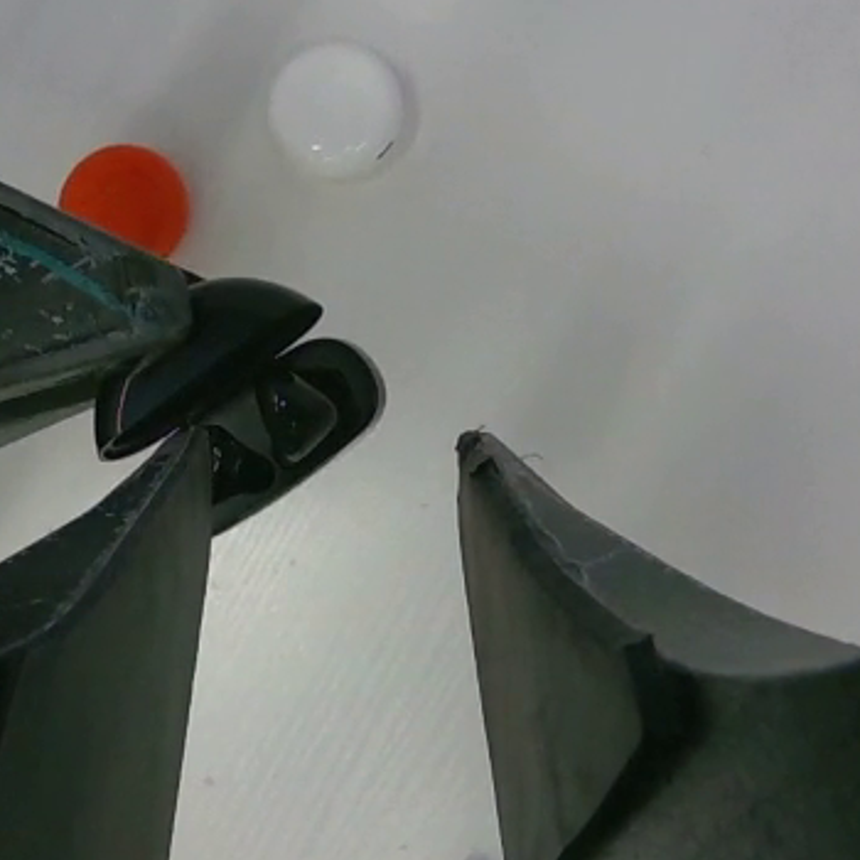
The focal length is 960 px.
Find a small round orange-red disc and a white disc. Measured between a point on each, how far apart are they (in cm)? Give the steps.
Small round orange-red disc: pixel (126, 190), depth ≈ 35.0 cm
White disc: pixel (337, 99), depth ≈ 34.0 cm
Gap in the image plane ≈ 8.3 cm
Depth gap = 35.0 − 34.0 = 1.0 cm
Straight-line distance = √(gap in the image plane² + depth gap²) = √(8.3² + 1.0²) = 8.4 cm
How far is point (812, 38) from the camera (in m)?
0.33
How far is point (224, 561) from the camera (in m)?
0.34
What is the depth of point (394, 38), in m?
0.36
